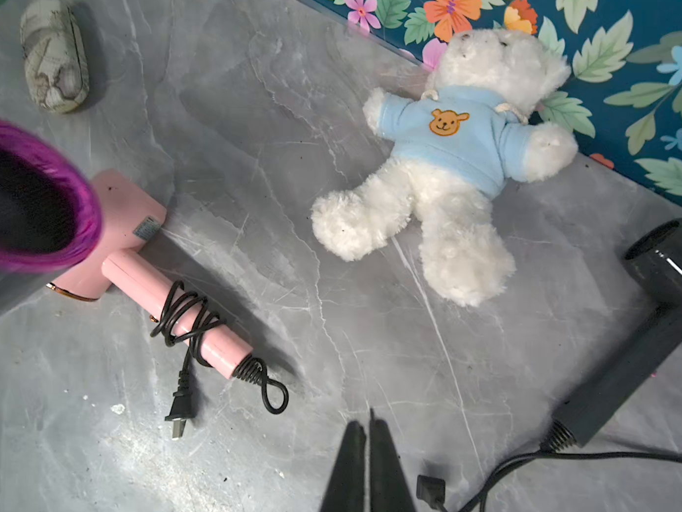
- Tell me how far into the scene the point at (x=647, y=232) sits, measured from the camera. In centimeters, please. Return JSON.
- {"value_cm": 37.5}
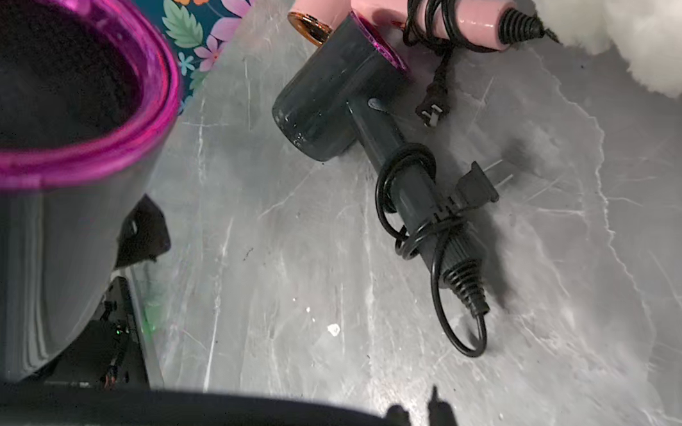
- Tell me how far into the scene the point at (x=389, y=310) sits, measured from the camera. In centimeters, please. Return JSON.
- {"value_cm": 32.7}
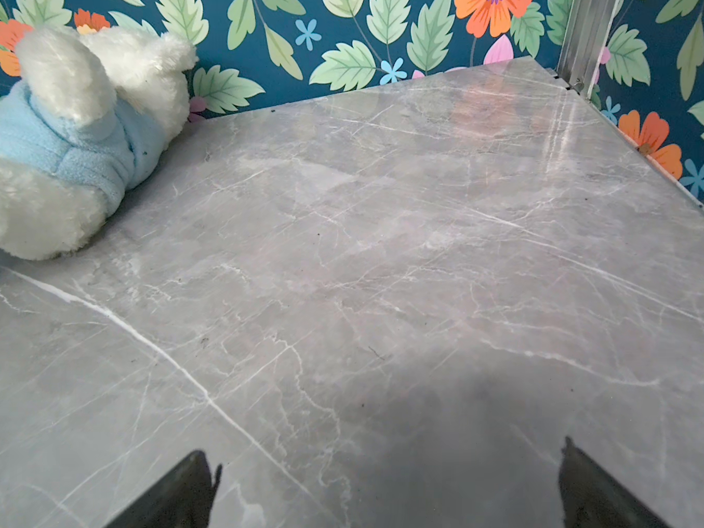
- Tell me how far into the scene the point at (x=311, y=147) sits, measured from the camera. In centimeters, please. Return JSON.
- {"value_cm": 35.5}
